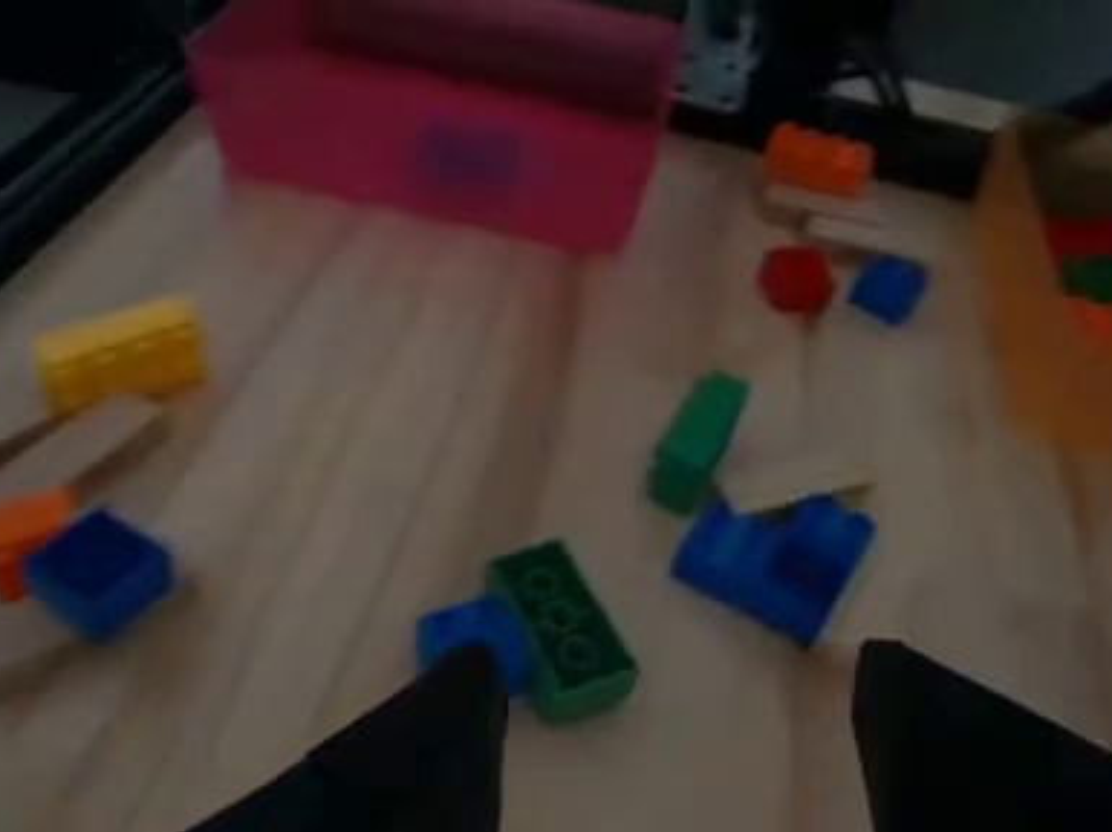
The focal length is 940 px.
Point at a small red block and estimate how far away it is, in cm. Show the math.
Location: (795, 264)
Opposite edges: (761, 280), (833, 280)
Apparent span = 833 - 761 = 72 px
Real span ≈ 4.0 cm
Distance from the camera = focal length * real span / apparent span = 940 * 4.0 / 72 = 52.2 cm
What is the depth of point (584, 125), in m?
0.62
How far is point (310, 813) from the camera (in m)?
0.07
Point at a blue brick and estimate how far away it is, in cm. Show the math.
Location: (96, 573)
Opposite edges: (68, 530), (135, 617)
Apparent span = sqrt((135 - 68)^2 + (617 - 530)^2) = 110 px
Real span ≈ 3.6 cm
Distance from the camera = focal length * real span / apparent span = 940 * 3.6 / 110 = 30.8 cm
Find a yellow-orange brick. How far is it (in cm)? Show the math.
Location: (128, 351)
Opposite edges: (45, 381), (200, 335)
Apparent span = sqrt((200 - 45)^2 + (381 - 335)^2) = 162 px
Real span ≈ 6.3 cm
Distance from the camera = focal length * real span / apparent span = 940 * 6.3 / 162 = 36.6 cm
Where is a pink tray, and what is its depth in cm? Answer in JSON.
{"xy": [489, 134], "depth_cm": 48.3}
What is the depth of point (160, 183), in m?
0.51
